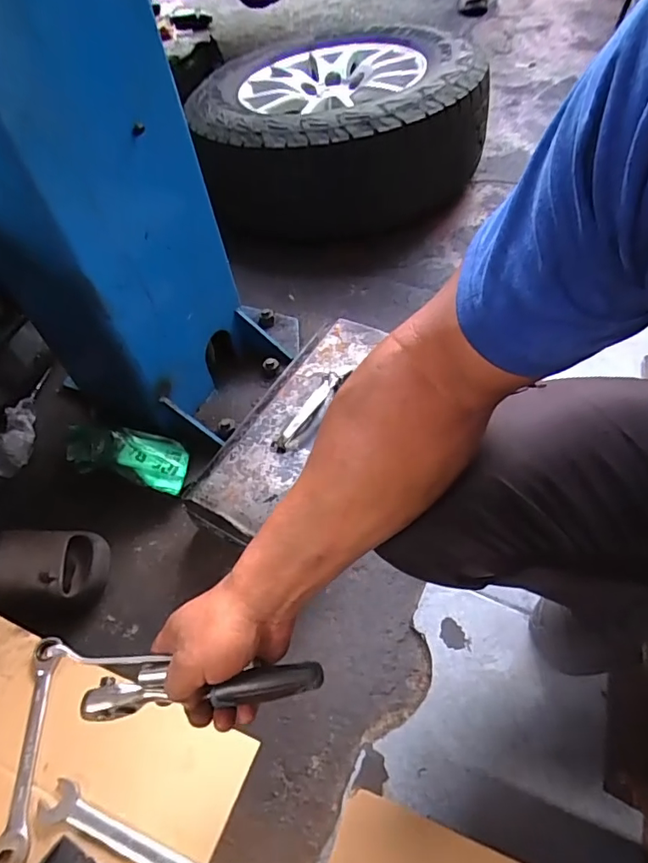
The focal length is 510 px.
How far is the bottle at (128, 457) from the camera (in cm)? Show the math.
Endpoints: (68, 440), (187, 471)
Physical span ≈ 19.6 cm
Span in pixels = √((187 − 68)² + (471 − 440)²) = 123 px
Distance = focal length × physical span ÷ span in pixels = 510 × 19.6 ÷ 123 = 81.3 cm
